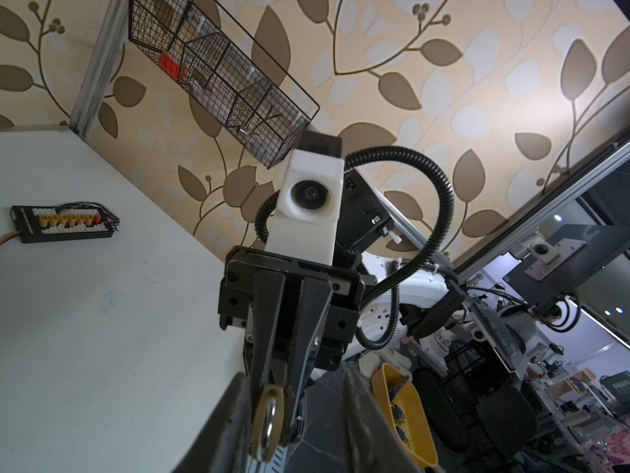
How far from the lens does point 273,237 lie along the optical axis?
0.182m

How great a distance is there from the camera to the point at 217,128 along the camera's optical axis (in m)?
0.683

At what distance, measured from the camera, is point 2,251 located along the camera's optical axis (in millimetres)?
384

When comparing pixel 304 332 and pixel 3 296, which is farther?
pixel 3 296

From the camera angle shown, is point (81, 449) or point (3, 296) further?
point (3, 296)

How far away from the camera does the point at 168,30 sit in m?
0.566

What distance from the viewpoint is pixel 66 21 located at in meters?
0.526

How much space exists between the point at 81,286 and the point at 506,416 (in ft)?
9.313

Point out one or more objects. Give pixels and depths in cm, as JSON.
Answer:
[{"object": "padlock", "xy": [268, 422], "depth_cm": 10.4}]

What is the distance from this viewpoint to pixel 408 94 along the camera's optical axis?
0.609m

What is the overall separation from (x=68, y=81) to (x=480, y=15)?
3.076 ft

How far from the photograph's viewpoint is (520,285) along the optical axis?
682 mm

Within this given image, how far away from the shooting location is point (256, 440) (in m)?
0.100

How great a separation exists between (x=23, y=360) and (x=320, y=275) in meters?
0.441

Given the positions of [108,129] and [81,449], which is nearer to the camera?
[81,449]

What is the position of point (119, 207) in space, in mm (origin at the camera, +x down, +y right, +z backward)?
(-63, -468, -597)

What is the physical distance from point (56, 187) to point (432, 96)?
832mm

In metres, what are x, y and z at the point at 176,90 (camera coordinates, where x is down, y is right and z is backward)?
(-0.353, -0.363, -0.661)
